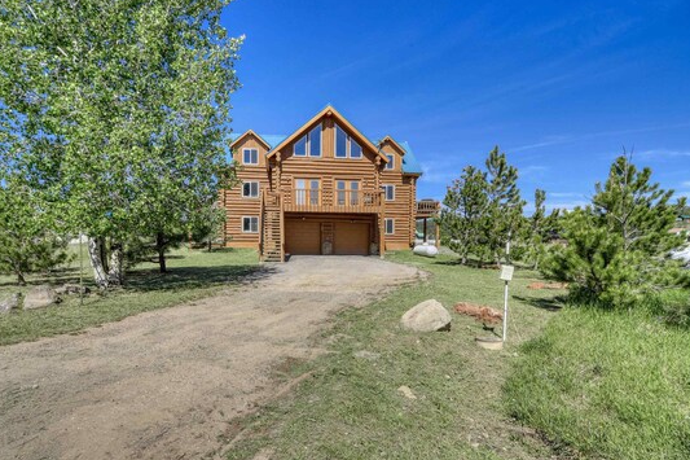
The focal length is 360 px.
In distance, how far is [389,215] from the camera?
93.1 feet

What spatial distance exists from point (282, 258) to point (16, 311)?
12621 mm

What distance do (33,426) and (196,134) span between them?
9513 millimetres

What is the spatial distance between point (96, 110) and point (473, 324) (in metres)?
11.6

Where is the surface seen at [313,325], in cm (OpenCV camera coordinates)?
(-68, 208, 770)

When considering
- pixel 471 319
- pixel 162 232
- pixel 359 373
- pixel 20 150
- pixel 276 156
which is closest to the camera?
pixel 359 373

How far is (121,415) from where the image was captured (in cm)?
388

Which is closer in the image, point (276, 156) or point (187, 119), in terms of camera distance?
point (187, 119)

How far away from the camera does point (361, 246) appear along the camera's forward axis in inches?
1058

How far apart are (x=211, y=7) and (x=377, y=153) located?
13.8 m

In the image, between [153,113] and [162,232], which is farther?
[162,232]

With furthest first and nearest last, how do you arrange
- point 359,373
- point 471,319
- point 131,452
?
point 471,319
point 359,373
point 131,452

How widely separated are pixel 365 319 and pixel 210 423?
4894 millimetres

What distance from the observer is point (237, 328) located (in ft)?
24.2

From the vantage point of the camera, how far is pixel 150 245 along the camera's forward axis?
14641mm

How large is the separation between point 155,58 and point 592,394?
13.5 metres

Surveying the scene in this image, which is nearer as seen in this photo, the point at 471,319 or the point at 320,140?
the point at 471,319

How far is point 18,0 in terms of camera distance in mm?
10922

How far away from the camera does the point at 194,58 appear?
12282 mm

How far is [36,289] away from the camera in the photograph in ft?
30.4

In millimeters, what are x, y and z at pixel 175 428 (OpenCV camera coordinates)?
(-1795, 2095, 3687)

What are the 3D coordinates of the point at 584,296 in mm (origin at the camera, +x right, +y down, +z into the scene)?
(6480, 1807, 9866)

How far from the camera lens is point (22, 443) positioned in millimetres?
3323
